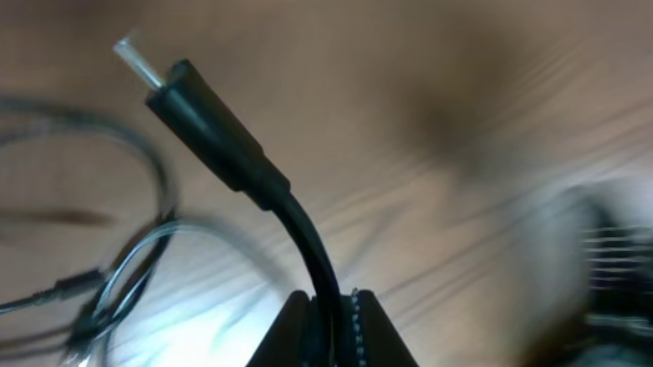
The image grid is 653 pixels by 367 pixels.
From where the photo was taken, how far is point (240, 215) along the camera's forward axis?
27.3 cm

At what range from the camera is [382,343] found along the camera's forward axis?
0.069 metres

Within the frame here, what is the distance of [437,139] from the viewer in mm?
321

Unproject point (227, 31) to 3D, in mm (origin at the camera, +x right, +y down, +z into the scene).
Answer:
(-65, -101, 266)

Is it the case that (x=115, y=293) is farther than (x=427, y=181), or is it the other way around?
(x=427, y=181)

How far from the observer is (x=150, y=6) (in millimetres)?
251

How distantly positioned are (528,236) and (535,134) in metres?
0.091

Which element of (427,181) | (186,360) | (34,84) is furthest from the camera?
(427,181)

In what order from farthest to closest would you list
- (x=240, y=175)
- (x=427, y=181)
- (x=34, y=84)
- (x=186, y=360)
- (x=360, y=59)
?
(x=427, y=181) > (x=360, y=59) > (x=186, y=360) > (x=34, y=84) > (x=240, y=175)

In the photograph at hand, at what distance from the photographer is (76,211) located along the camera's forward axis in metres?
0.242

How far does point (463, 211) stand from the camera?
331mm

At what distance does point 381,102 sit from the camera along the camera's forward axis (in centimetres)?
30.4

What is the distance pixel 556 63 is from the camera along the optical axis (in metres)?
0.358

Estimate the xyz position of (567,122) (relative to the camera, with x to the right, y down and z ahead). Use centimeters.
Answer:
(22.1, -5.6, 36.5)

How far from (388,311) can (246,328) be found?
107 mm

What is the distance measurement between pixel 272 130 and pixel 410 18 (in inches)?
5.53

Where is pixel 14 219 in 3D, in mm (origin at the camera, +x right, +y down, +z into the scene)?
(-178, 20, 233)

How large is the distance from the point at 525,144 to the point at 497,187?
0.158 feet

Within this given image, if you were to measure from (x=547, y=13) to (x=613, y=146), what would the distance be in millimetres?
146

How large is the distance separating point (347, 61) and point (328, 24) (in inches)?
1.17

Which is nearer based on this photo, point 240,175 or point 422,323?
point 240,175

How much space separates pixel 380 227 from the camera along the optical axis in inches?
12.09

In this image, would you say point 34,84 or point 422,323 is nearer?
point 34,84
